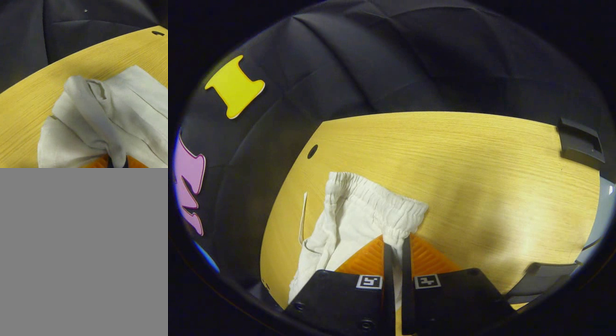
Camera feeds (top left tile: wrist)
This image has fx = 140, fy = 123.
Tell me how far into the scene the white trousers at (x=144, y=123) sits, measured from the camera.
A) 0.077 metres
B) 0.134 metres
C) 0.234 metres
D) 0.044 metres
B
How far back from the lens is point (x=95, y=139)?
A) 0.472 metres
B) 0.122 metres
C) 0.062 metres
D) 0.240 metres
B
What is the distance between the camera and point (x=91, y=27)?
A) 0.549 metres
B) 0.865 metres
A
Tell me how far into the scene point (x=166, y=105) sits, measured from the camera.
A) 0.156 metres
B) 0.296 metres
A
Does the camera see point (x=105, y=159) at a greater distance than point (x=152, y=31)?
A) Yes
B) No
B
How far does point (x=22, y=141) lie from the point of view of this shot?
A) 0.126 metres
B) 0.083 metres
A
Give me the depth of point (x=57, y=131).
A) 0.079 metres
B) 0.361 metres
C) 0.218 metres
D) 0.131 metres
D
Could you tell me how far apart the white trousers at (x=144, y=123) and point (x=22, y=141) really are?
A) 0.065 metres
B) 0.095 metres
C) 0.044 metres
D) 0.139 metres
D
